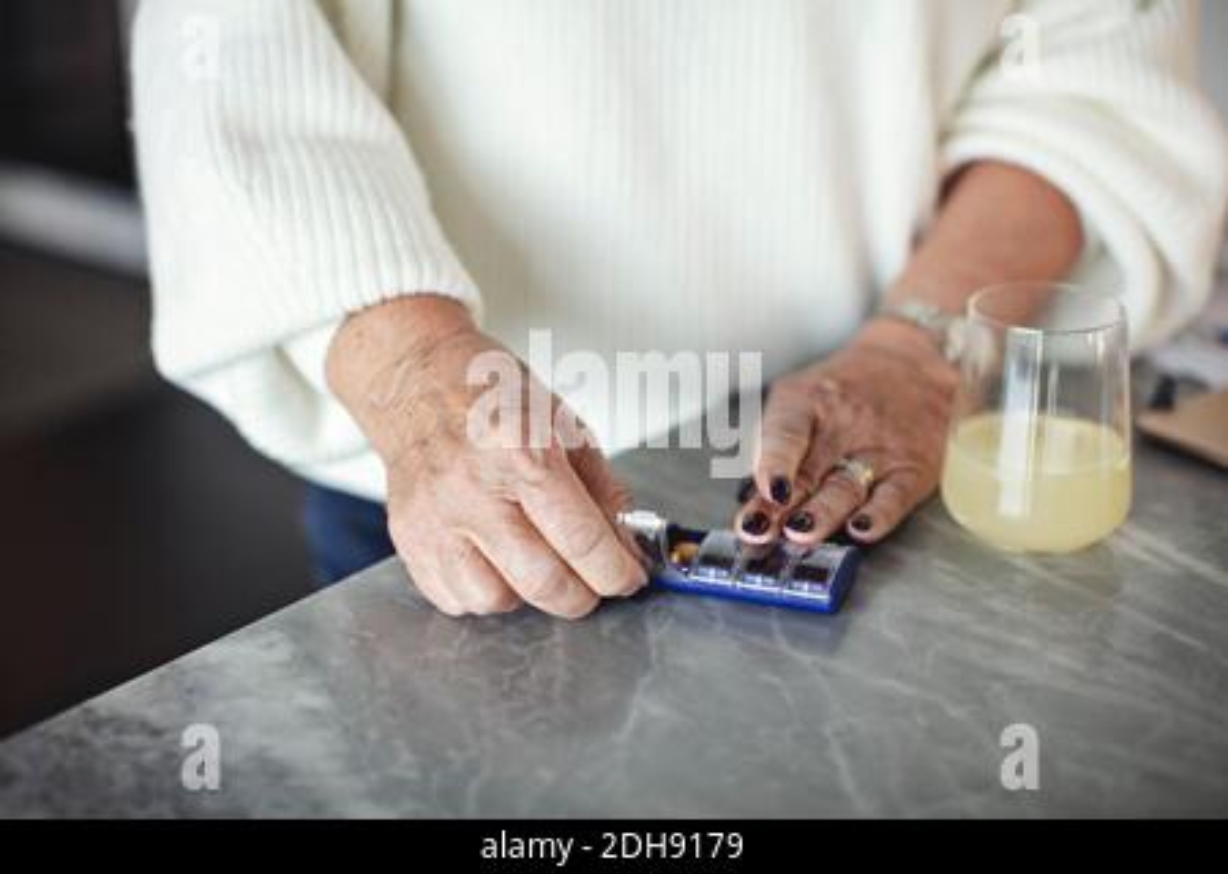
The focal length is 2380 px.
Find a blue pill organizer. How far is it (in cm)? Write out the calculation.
Location: (743, 566)
Endpoints: (620, 523), (850, 585)
Span in the image = sqrt((850 - 620)**2 + (585 - 523)**2) = 238 px
True span ~ 10.6 cm
Distance from the camera = focal length * true span / span in the image = 2380 * 10.6 / 238 = 106.0 cm
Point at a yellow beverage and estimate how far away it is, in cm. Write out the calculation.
Location: (1038, 482)
Endpoints: (942, 473), (1128, 487)
Span in the image = sqrt((1128 - 942)**2 + (487 - 473)**2) = 187 px
True span ~ 8.4 cm
Distance from the camera = focal length * true span / span in the image = 2380 * 8.4 / 187 = 106.9 cm
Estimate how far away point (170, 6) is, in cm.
118.9
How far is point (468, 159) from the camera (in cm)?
125.9
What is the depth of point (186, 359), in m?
1.179
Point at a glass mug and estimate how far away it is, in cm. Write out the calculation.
Location: (1041, 419)
Endpoints: (1032, 550), (1049, 285)
Span in the image = sqrt((1049 - 1032)**2 + (550 - 285)**2) = 266 px
True span ~ 12.0 cm
Distance from the camera = focal length * true span / span in the image = 2380 * 12.0 / 266 = 107.4 cm
